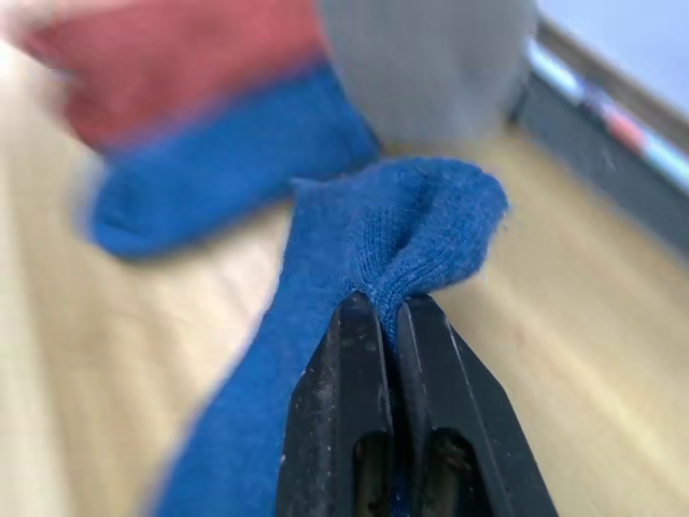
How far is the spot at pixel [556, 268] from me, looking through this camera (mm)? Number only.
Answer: 185
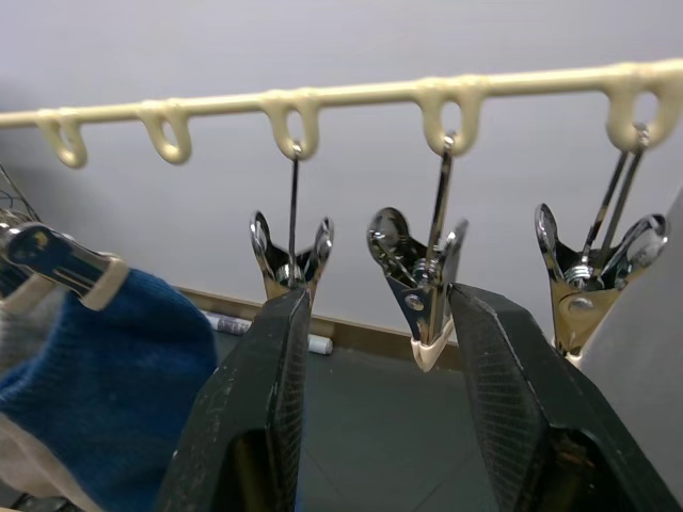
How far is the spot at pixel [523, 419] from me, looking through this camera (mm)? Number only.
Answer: 65
